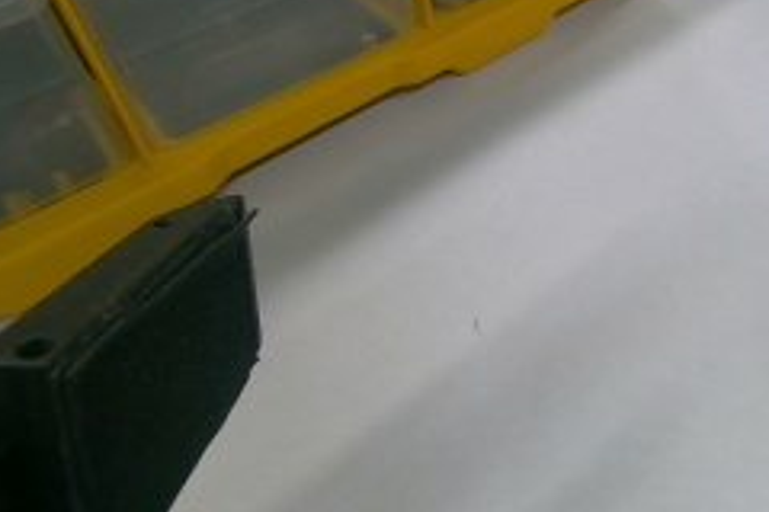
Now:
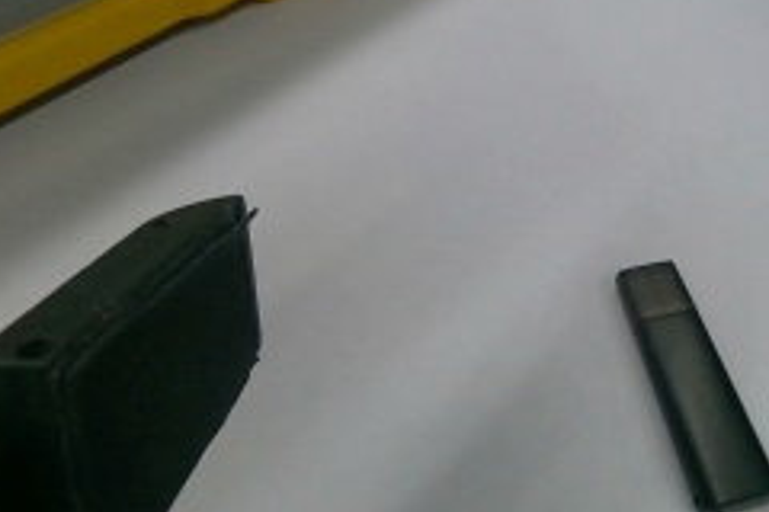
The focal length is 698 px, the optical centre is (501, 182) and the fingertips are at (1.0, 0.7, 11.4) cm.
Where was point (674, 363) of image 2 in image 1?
out of view
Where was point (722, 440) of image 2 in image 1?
out of view
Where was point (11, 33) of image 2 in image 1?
[271, 93]
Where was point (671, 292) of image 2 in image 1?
out of view
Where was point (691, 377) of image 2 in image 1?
out of view
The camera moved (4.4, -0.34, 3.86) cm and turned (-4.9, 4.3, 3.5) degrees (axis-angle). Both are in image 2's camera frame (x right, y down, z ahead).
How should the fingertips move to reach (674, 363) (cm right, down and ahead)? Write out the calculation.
Match in image 1: out of view, so can't triangulate
Depth by eye ≈ 16.4 cm
Right of the camera = (x − centre x) × depth / focal length = (674 − 501) × 16.4 / 698 = 4.1 cm
Down from the camera = (y − centre y) × depth / focal length = (363 − 182) × 16.4 / 698 = 4.3 cm
From the fingertips = (right, down, depth) − fingertips = (4.1, 4.3, 16.4) − (1.0, 0.7, 11.4) = (3.1, 3.6, 5.0) cm
Between the fingers? no
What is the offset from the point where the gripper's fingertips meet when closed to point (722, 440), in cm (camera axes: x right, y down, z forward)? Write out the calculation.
Match in image 1: out of view, so can't triangulate
Depth by eye ≈ 15.1 cm
Right of the camera = (x − centre x) × depth / focal length = (722 − 501) × 15.1 / 698 = 4.8 cm
Down from the camera = (y − centre y) × depth / focal length = (440 − 182) × 15.1 / 698 = 5.6 cm
From the fingertips = (right, down, depth) − fingertips = (4.8, 5.6, 15.1) − (1.0, 0.7, 11.4) = (3.8, 4.9, 3.7) cm
Between the fingers? no
